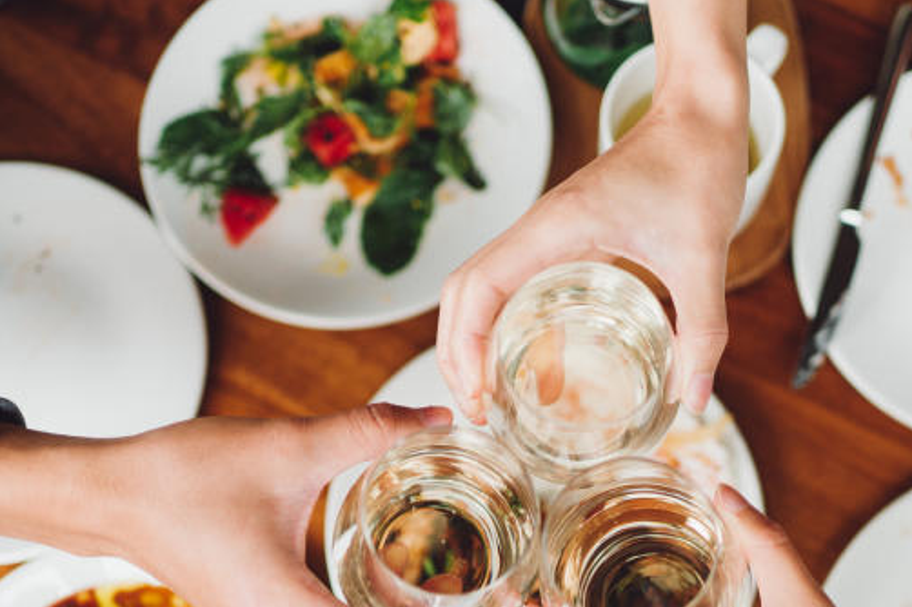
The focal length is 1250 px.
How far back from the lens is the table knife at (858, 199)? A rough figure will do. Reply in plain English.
The camera is 69 cm from the table knife at (858, 199).
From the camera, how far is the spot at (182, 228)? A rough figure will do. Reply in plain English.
Approximately 68 cm.
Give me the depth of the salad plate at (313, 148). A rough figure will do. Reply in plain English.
It's roughly 71 cm from the lens.
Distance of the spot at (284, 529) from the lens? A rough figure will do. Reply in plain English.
About 54 cm.
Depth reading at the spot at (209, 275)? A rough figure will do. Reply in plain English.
It's about 66 cm away.
